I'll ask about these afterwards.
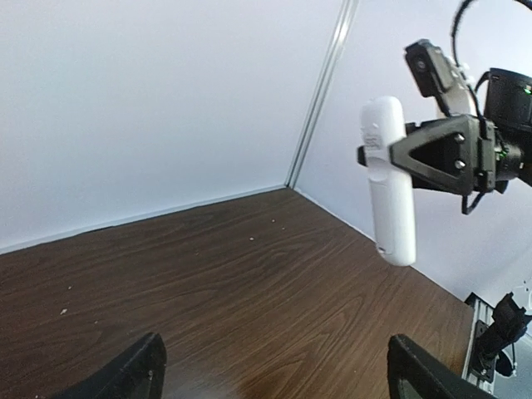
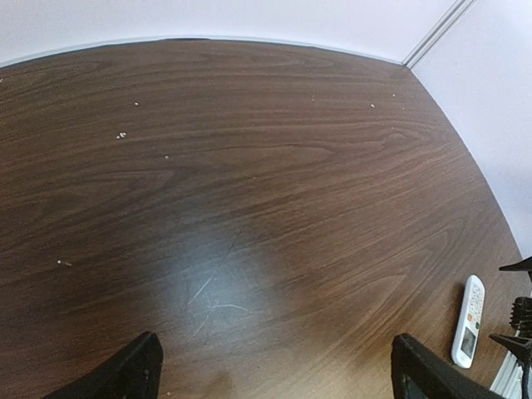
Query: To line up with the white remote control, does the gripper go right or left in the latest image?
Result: right
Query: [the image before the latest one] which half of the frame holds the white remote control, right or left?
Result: right
